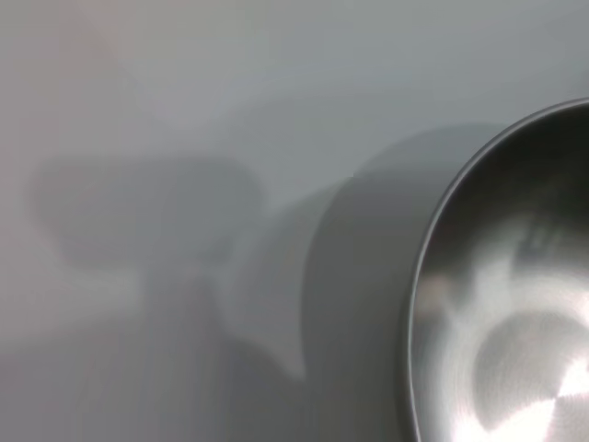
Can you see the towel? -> No
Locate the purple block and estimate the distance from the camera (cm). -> I don't see any purple block in this image.
